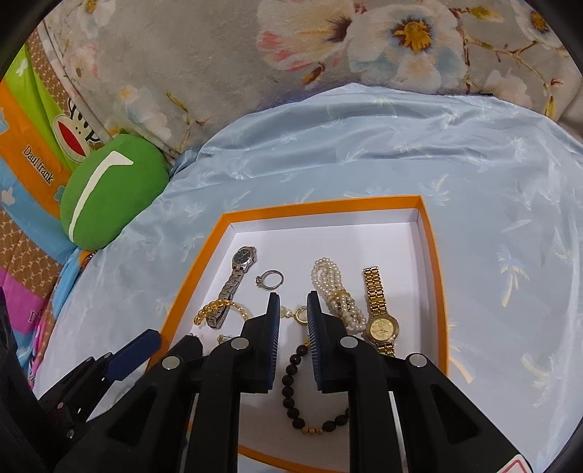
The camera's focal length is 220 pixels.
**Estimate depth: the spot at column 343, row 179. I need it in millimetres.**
Somewhere near 265 mm.

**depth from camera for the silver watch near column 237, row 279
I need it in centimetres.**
20.8 cm.

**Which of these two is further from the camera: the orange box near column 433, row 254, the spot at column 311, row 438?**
The orange box near column 433, row 254 is the more distant one.

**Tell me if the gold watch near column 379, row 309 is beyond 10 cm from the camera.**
yep

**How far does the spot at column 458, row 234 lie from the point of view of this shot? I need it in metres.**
0.164 m.

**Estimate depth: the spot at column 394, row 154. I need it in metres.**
0.256 m from the camera.

